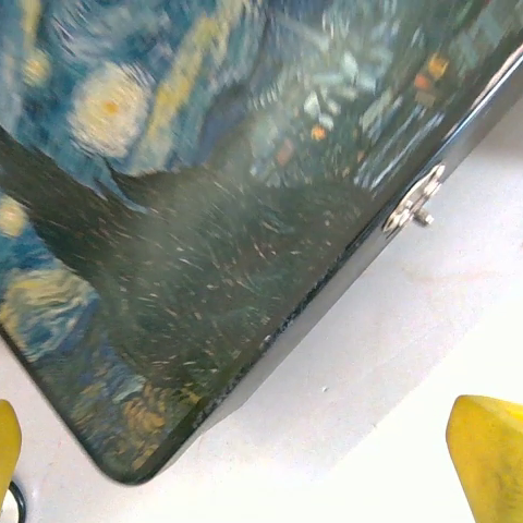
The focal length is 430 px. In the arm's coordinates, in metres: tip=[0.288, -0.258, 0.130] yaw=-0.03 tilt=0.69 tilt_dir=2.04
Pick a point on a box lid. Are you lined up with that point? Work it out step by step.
Box lid: pixel (202, 219)
Spot straight below the gripper: (321, 363)
Gap right in the picture ≈ -0.016 m
Gap up in the picture ≈ 0.050 m
Picture right, in the arm's axes = (cos(yaw), sin(yaw)) = (cos(-0.03), sin(-0.03)) = (1.000, -0.030)
Picture up, in the arm's axes = (-sin(yaw), cos(yaw)) = (0.030, 1.000)
Move = gap right × picture right + gap up × picture up = -0.016 × (1.000, -0.030) + 0.050 × (0.030, 1.000) = (-0.015, 0.050) m
Target = tip + move = (0.288, -0.258) + (-0.015, 0.050) = (0.273, -0.208) m
Distance to move = √((-0.015)² + 0.050²) = 0.052 m
Lined up (within 0.02 m)? 0.052 ≥ 0.02, so no
